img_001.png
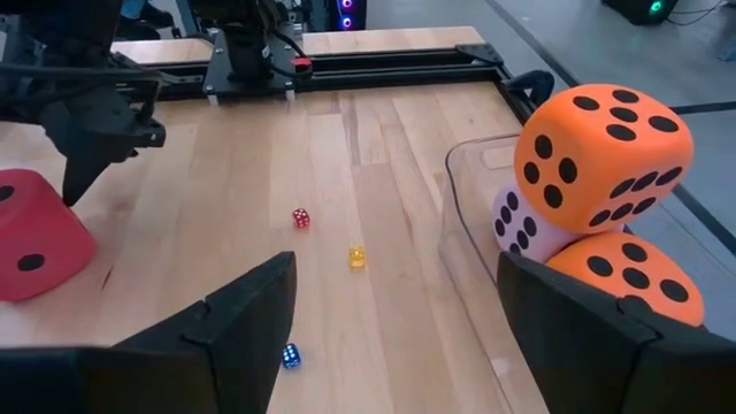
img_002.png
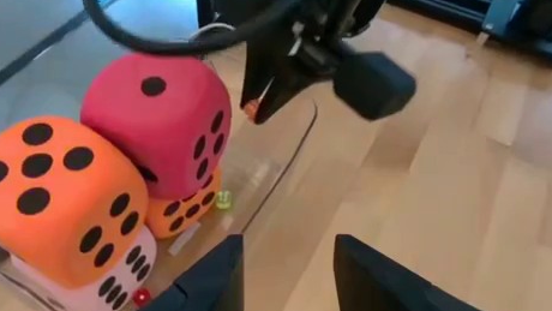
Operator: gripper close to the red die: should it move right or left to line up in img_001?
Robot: left
